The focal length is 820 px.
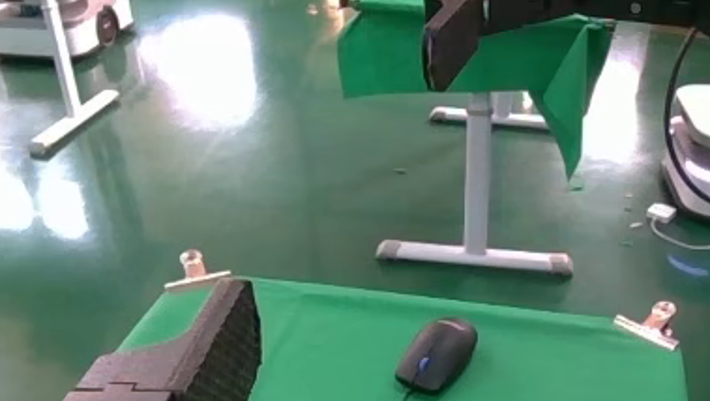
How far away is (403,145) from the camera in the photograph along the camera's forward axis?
288.0 cm

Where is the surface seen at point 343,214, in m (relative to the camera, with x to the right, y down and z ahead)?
(-0.025, 0.046, 2.506)

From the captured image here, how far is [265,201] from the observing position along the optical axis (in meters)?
2.61

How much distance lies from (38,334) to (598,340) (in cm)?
166.9

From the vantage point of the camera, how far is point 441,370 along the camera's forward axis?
0.76 m

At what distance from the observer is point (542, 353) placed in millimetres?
796

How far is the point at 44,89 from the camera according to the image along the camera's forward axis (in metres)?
3.42

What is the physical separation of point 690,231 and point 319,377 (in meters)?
1.76

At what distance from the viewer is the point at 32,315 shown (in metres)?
2.18

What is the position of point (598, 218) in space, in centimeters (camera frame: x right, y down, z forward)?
(71.5, 5.2, 232.2)

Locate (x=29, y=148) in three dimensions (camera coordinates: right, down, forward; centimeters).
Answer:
(-109.5, -16.7, 298.2)

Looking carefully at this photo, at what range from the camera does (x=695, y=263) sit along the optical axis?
2.11 m

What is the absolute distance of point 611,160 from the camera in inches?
102.95

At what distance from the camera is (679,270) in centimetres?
207.7
